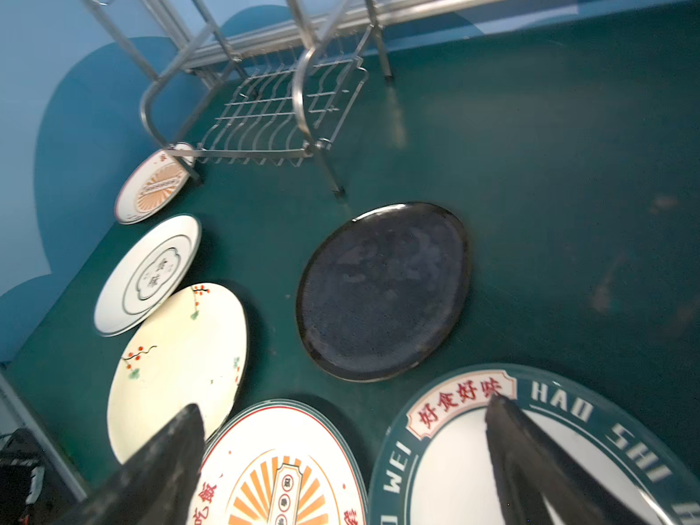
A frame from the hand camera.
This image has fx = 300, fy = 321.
Q: Hey, can you tell me whether the gripper is to the left of the dish rack at 300,75?
A: nope
Q: moving the gripper right: does that increase its distance from the teal-rimmed plate at 434,495?
A: nope
Q: With the dish rack at 300,75 as the destination, does the teal-rimmed plate at 434,495 travel closer to the camera or farther from the camera?
A: farther
Q: To get to the teal-rimmed plate at 434,495, does the black plate at 383,285 need to travel up or down in the frame?
A: down
Q: In image coordinates, must the teal-rimmed plate at 434,495 move up or down to reach the dish rack at 300,75?
A: up
Q: Gripper stays still; the black plate at 383,285 moves. Left or right in the image to align?
A: left
Q: Would moving the gripper ahead by 0.09 m carry its fingertips past the black plate at 383,285?
A: nope
